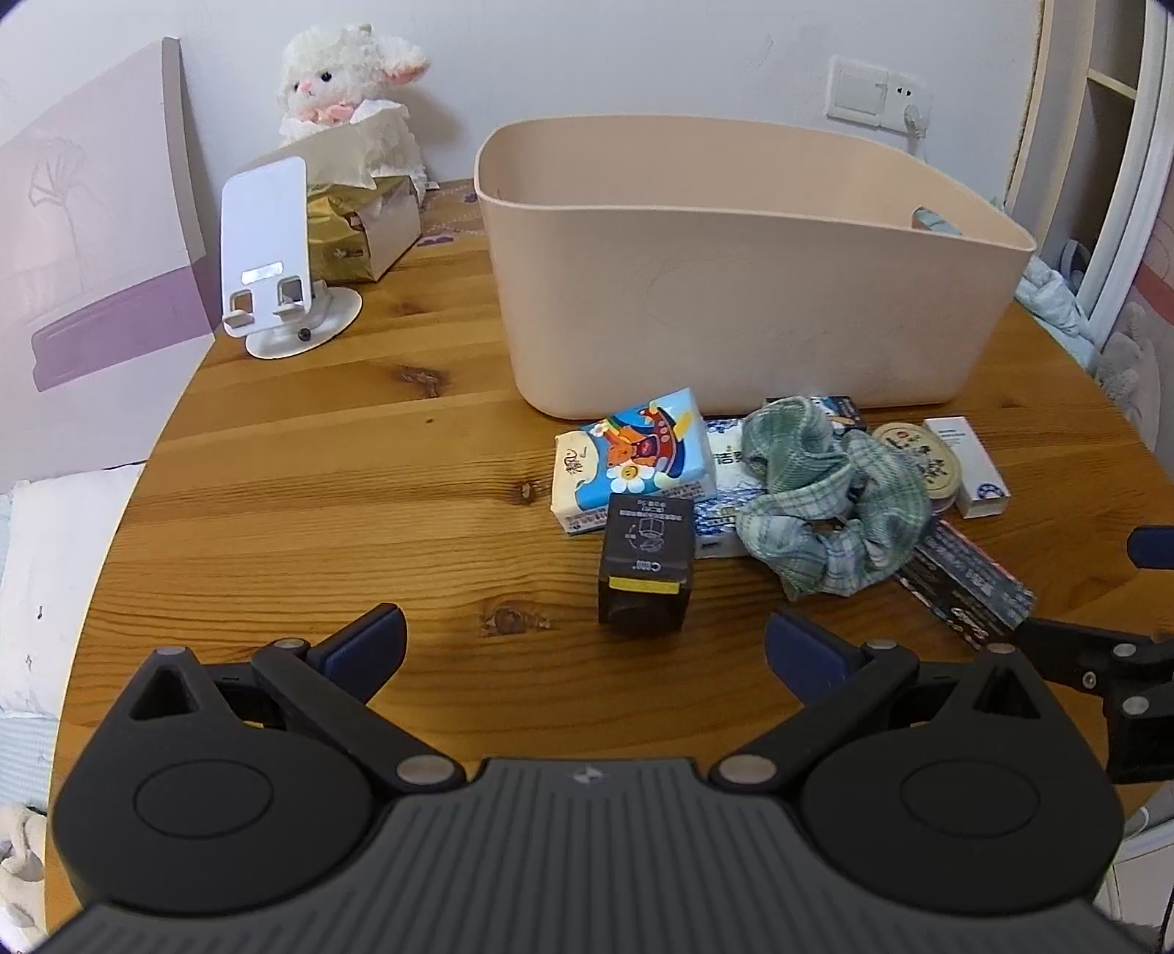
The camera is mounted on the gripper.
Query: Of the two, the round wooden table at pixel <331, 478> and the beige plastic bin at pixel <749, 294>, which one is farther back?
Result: round wooden table
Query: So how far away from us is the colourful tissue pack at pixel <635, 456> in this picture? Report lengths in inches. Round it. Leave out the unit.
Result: 8
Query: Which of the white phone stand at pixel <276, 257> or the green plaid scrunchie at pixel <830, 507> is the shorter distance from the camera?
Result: green plaid scrunchie
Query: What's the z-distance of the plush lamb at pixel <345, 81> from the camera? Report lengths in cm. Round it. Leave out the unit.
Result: 38
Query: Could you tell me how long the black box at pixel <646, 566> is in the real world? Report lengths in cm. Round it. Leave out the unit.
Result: 5
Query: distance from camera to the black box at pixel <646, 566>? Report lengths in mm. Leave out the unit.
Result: 185
